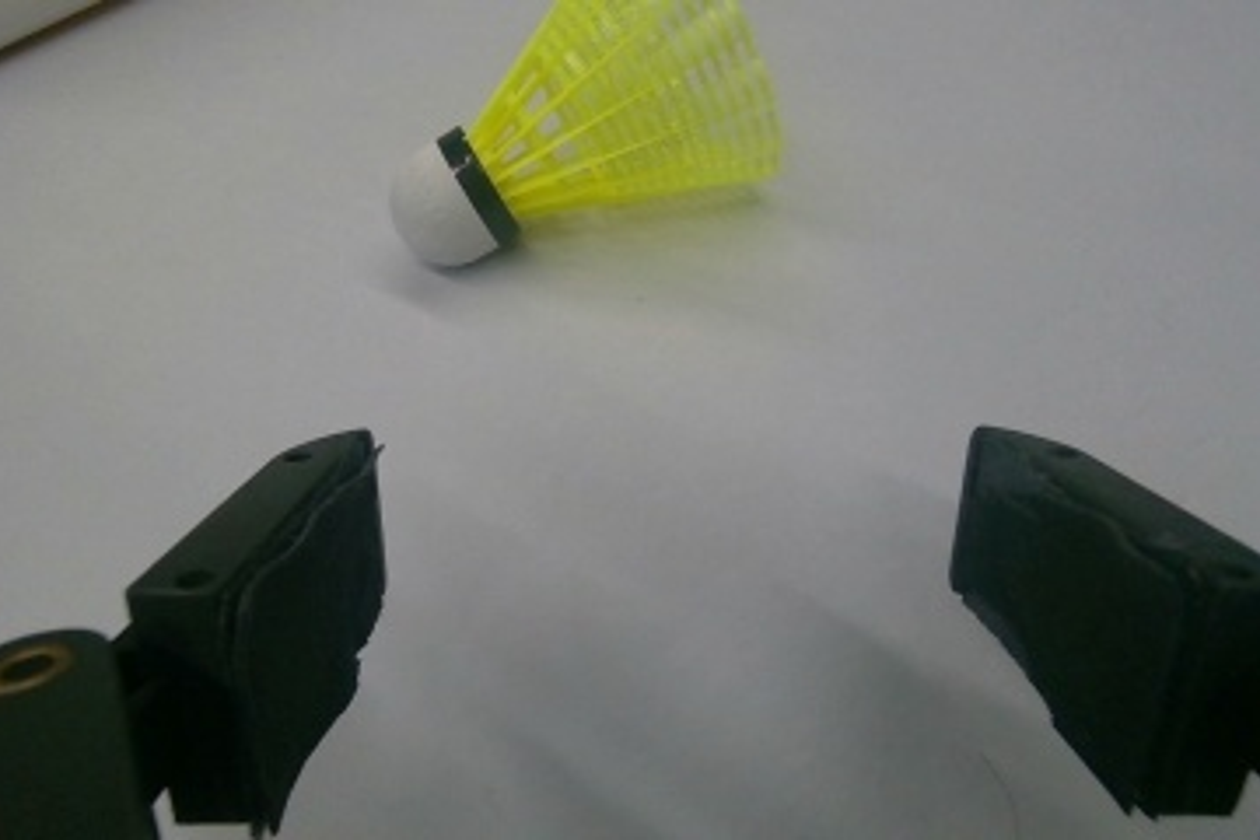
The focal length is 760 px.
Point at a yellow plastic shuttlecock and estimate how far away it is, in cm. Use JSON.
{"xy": [628, 113], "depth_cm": 15.2}
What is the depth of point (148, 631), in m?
0.061
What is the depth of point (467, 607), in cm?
12.4
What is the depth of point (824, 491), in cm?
13.1
